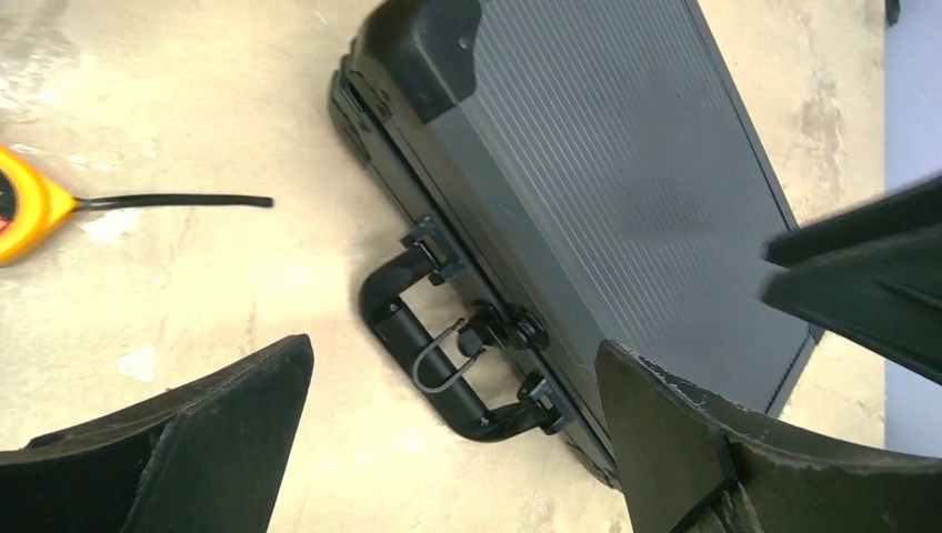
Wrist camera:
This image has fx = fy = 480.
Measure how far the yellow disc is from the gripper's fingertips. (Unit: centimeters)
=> about 19.8 cm
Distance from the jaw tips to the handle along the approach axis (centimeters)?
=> about 4.8 cm
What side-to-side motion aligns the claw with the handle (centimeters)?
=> right by 1.1 cm
